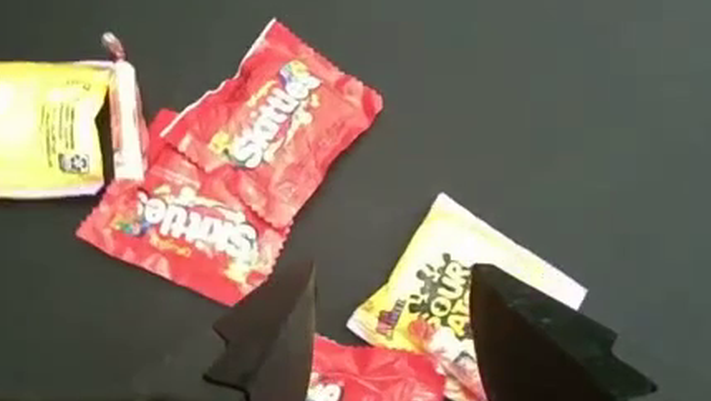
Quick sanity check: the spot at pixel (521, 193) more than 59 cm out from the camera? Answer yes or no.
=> No
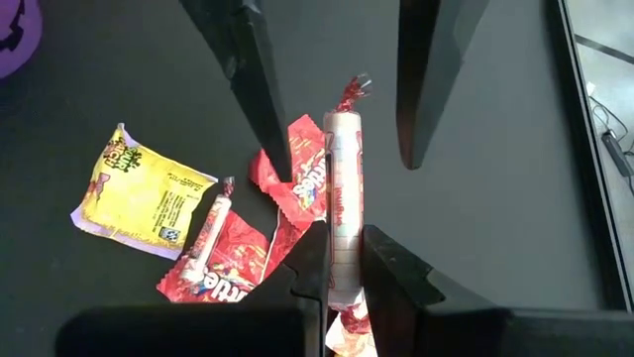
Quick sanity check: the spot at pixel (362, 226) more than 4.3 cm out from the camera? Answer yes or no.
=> Yes
